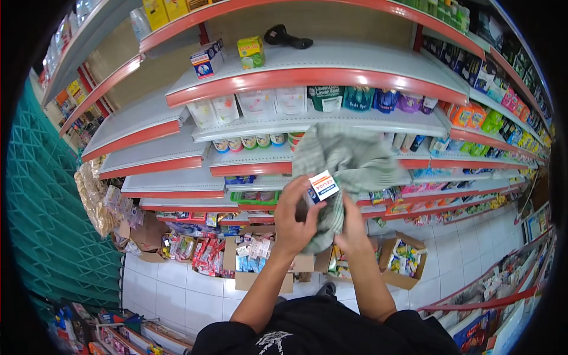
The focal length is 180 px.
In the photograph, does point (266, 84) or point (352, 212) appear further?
point (266, 84)

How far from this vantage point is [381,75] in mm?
398

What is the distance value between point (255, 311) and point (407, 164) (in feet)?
2.662

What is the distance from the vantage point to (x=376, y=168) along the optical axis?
1.028 ft

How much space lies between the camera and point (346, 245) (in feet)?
0.992

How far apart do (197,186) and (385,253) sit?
1.286 metres

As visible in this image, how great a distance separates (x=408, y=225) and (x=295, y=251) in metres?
1.449

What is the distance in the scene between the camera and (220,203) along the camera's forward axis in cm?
88.4

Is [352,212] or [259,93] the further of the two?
[259,93]

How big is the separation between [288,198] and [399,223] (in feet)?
4.717

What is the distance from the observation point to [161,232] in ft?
4.418

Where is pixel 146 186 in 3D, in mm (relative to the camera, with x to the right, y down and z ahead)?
(-841, 16, 868)

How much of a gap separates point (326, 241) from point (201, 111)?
493mm

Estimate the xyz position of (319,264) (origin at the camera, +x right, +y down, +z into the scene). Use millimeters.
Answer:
(246, 575, 1194)

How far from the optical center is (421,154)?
22.59 inches

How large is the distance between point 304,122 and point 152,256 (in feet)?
6.163

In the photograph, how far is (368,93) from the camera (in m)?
0.443

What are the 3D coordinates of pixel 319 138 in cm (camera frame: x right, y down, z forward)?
(6.3, -8.3, 32.0)

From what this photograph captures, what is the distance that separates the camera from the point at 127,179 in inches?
36.60

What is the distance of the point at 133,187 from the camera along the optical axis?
35.28 inches
